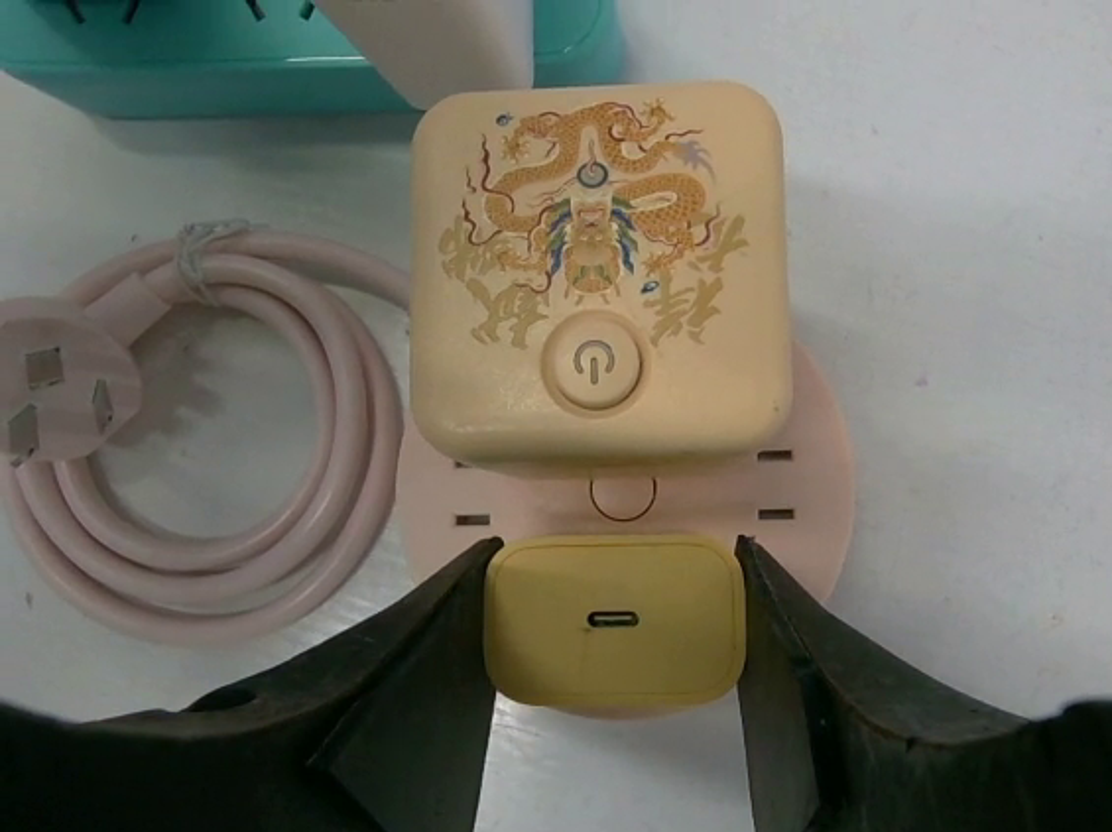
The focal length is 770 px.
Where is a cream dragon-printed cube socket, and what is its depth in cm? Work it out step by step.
Location: (601, 315)
Edges: (415, 289), (786, 273)
Apparent size = √((786 − 415)² + (289 − 273)²) = 371 px
Real size ≈ 5.0 cm
Distance = focal length × real size / apparent size = 770 × 5.0 / 371 = 10.4 cm
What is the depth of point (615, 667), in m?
0.121
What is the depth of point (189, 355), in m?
0.192
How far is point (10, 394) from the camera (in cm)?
16.6
